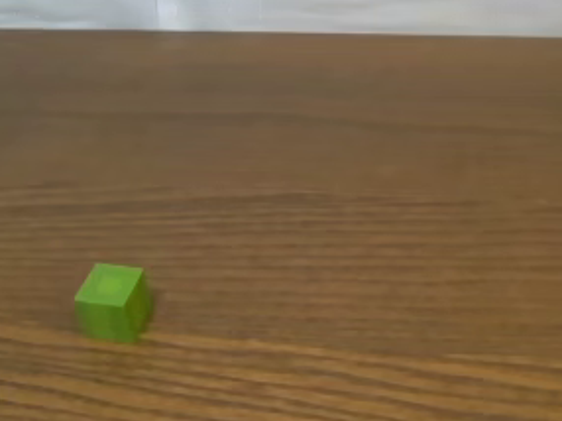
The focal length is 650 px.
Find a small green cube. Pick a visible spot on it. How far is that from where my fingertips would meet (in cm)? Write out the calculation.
Where the fingertips would meet: at (294, 366), depth ≈ 9.9 cm
Small green cube: at (112, 298), depth ≈ 31.5 cm
Ahead = object depth - fingertip depth = 31.5 - 9.9 = 21.6 cm
Right of the fingertips ≈ -8.8 cm
Down from the fingertips ≈ 3.3 cm
Total distance = √(ahead² + right² + down²) = √(21.6² + (-8.8)² + 3.3²) = 23.6 cm
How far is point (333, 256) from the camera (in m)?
0.370
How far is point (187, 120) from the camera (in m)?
0.503
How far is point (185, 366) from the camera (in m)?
0.307
